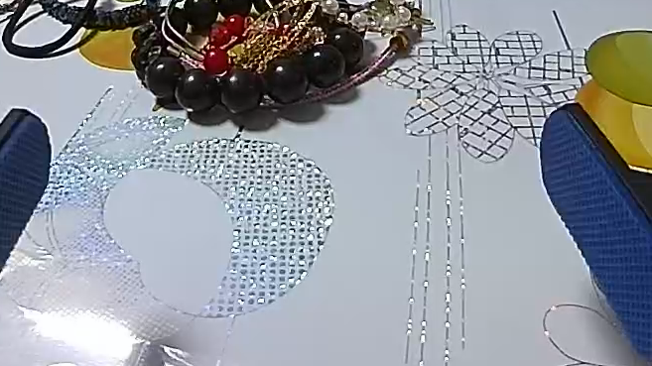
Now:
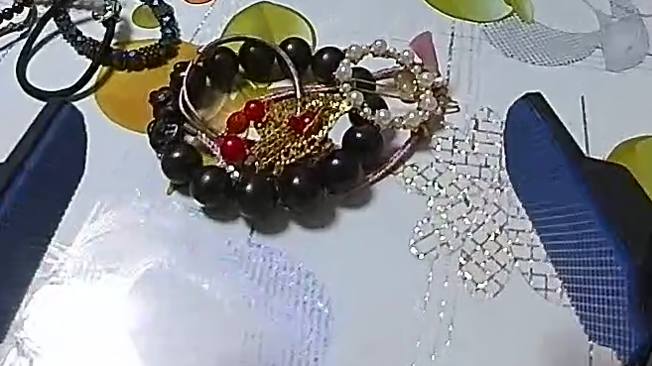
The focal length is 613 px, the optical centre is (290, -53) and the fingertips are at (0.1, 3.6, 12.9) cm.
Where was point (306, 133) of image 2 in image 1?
[286, 33]
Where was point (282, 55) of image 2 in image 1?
out of view
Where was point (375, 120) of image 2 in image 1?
[352, 23]
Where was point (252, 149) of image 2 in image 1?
[235, 56]
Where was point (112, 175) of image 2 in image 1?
[98, 105]
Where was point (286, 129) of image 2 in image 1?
[266, 36]
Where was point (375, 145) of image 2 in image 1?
[355, 47]
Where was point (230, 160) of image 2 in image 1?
[213, 70]
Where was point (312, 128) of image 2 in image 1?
[291, 28]
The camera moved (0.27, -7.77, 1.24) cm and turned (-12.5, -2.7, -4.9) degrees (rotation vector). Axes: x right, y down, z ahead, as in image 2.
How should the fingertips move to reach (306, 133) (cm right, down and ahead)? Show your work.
Match in image 1: (286, 33)
Lens distortion: small
Without the rotation = (286, 33) rotated by (12.5, 2.7, 4.9) degrees = (313, -101)
Shift in y = -101 - 133 = -234 px
Pixels from centre = -101 - (-53) = -48 px
Depth = (focal length * move down - pixels from centre * move ahead) / shift = (613 * (-7.77) - (-48) * 1.24) / (-234) = (-4763.01 - (-59.52)) / (-234) = -4703.49 / (-234) = 20.1 cm
Right of the camera ≈ 0.5 cm
Down from the camera ≈ 6.3 cm
Offset = (right, down, depth) - fingertips = (0.5, 6.3, 20.1) - (0.1, 3.6, 12.9) = (0.4, 2.7, 7.2) cm
Between the fingers? no
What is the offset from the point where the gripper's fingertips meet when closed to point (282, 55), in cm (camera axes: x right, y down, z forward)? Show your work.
Match in image 1: out of view, so can't triangulate
Estimated depth ≈ 23.4 cm
Right of the camera = (x - centre x) * depth / focal length = (282 - 290) * 23.4 / 613 = -0.3 cm
Down from the camera = (y - centre y) * depth / focal length = (55 - (-53)) * 23.4 / 613 = 4.1 cm
Offset = (right, down, depth) - fingertips = (-0.3, 4.1, 23.4) - (0.1, 3.6, 12.9) = (-0.4, 0.5, 10.5) cm
Between the fingers? no
